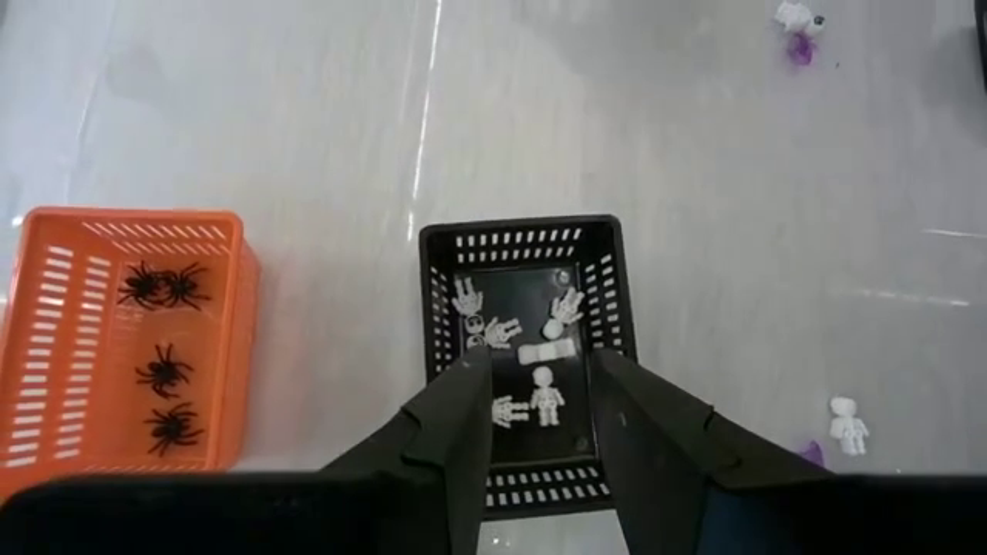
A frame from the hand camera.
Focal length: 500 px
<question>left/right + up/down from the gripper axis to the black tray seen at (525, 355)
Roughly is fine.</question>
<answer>1 centimeter right and 9 centimeters down</answer>
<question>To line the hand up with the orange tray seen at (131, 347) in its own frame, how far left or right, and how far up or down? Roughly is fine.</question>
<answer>23 centimeters left and 9 centimeters down</answer>
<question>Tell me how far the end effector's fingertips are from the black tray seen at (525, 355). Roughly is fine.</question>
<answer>roughly 20 centimeters</answer>
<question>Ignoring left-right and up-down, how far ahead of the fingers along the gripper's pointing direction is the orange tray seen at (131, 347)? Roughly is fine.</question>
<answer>roughly 17 centimeters</answer>
